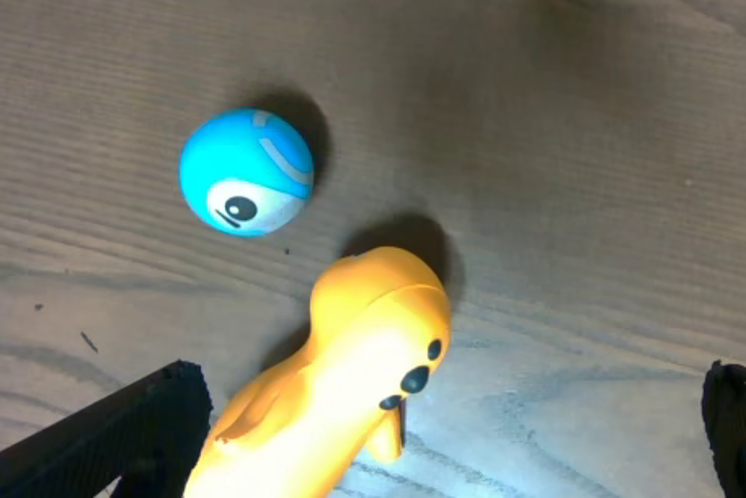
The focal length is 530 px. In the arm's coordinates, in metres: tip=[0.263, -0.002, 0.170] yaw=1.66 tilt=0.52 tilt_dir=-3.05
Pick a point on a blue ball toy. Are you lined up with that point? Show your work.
Blue ball toy: at (247, 168)
Where the gripper would land: (447, 304)
Offset right in the picture ≈ -0.085 m
Offset up in the picture ≈ 0.057 m
Picture right, in the arm's axes = (cos(yaw), sin(yaw)) = (cos(1.66), sin(1.66)) = (-0.089, 0.996)
Picture up, in the arm's axes = (-sin(yaw), cos(yaw)) = (-0.996, -0.089)
Move = offset right * picture right + offset up * picture up = -0.085 * (-0.089, 0.996) + 0.057 * (-0.996, -0.089) = (-0.049, -0.090) m
New position = tip + move = (0.263, -0.002) + (-0.049, -0.090) = (0.214, -0.092) m
Length of the move = sqrt((-0.049)^2 + (-0.090)^2) = 0.102 m
Lined up (within 0.02 m)? 0.102 >= 0.02, so no
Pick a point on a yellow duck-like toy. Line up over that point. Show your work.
Yellow duck-like toy: at (312, 413)
Where the gripper would land: (447, 304)
Offset right in the picture ≈ -0.053 m
Offset up in the picture ≈ -0.042 m
Picture right, in the arm's axes = (cos(yaw), sin(yaw)) = (cos(1.66), sin(1.66)) = (-0.089, 0.996)
Picture up, in the arm's axes = (-sin(yaw), cos(yaw)) = (-0.996, -0.089)
Move = offset right * picture right + offset up * picture up = -0.053 * (-0.089, 0.996) + (-0.042) * (-0.996, -0.089) = (0.047, -0.049) m
New position = tip + move = (0.263, -0.002) + (0.047, -0.049) = (0.310, -0.051) m
Length of the move = sqrt(0.047^2 + (-0.049)^2) = 0.068 m
Lined up before moving (within 0.02 m)? 0.068 >= 0.02, so no
